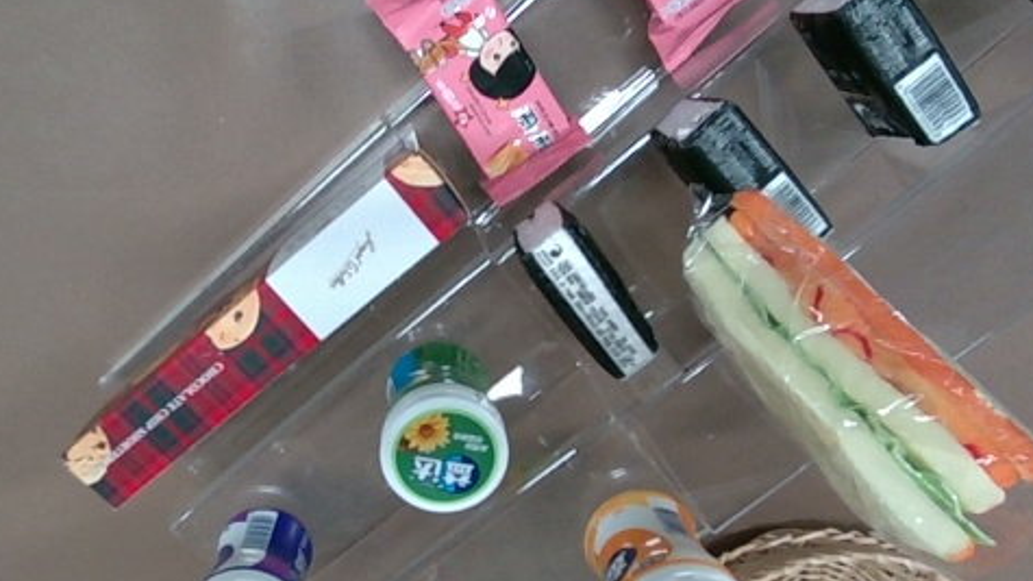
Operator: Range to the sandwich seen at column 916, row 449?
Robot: 28.3 cm
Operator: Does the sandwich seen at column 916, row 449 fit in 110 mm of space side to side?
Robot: yes
